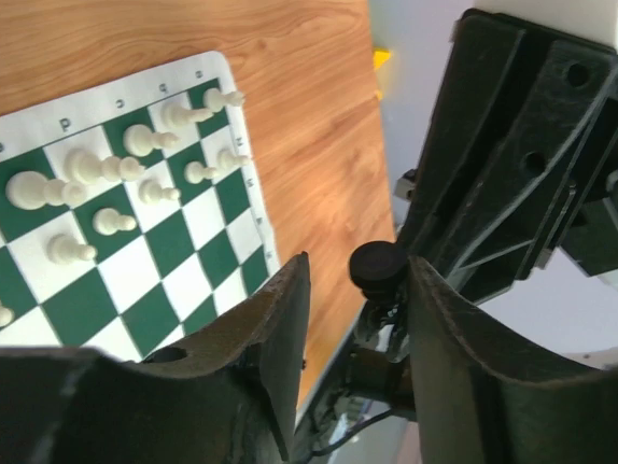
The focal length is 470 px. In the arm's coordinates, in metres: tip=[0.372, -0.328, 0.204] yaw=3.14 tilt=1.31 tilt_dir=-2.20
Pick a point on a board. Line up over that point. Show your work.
Board: pixel (174, 269)
Where the gripper would land: (7, 243)
Gap right in the image ≈ 0.111 m
Gap up in the image ≈ -0.024 m
Image right, in the arm's axes = (cos(yaw), sin(yaw)) = (cos(3.14), sin(3.14)) = (-1.000, 0.002)
Image up, in the arm's axes = (-sin(yaw), cos(yaw)) = (-0.002, -1.000)
Move = gap right · image right + gap up · image up = 0.111 · (-1.000, 0.002) + (-0.024) · (-0.002, -1.000) = (-0.111, 0.024) m
New position = tip + move = (0.372, -0.328) + (-0.111, 0.024) = (0.261, -0.304) m
Distance to move = √((-0.111)² + 0.024²) = 0.114 m
Lined up before the move (within 0.02 m)? 0.114 ≥ 0.02, so no
